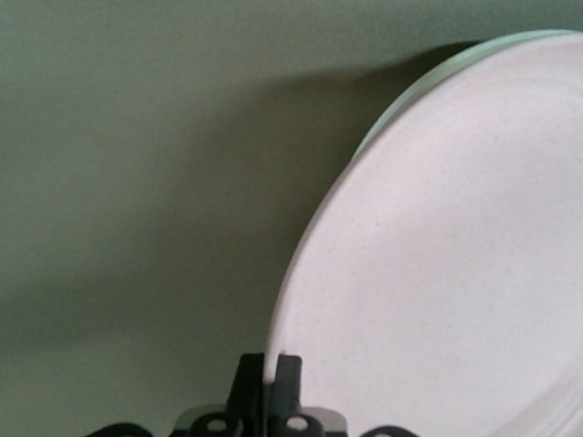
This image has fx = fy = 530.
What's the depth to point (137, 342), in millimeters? about 259 mm
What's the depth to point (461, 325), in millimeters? about 208 mm
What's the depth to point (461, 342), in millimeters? about 210 mm
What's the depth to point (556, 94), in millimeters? about 189 mm
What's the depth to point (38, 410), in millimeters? about 262 mm
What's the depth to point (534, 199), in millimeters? about 210 mm
